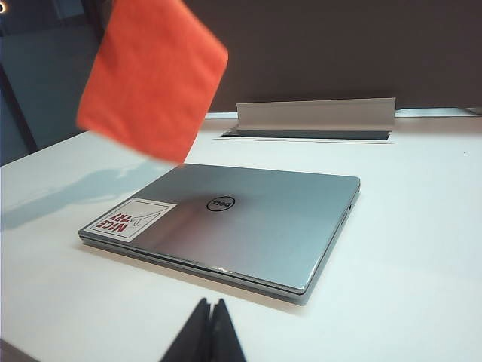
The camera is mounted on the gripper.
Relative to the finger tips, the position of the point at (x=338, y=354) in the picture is lower.
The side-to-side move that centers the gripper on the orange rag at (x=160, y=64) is 11 cm to the left.
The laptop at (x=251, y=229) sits 30 cm from the gripper's fingertips.
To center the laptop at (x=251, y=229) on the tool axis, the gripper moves 1 cm to the right and 18 cm down.
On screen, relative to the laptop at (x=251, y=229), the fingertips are lower.
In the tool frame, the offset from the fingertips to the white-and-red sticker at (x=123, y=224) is 16 cm to the left, 21 cm down and 29 cm forward.
